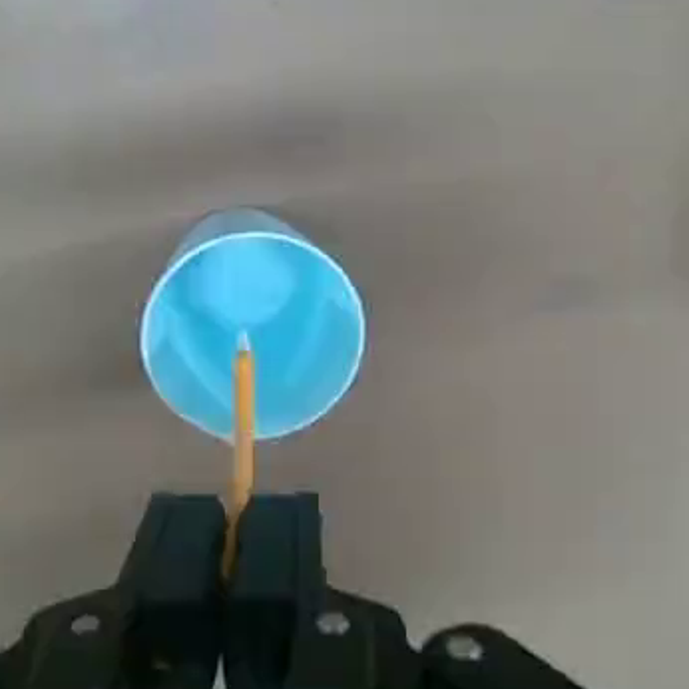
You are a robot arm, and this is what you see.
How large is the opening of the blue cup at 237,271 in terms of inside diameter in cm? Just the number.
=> 7.2
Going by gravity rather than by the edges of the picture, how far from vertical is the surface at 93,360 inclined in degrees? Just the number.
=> 90
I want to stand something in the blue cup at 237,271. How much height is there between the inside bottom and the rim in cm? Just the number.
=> 7.6
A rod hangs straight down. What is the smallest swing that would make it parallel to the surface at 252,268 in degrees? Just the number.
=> 87
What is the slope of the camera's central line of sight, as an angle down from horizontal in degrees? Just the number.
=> 65
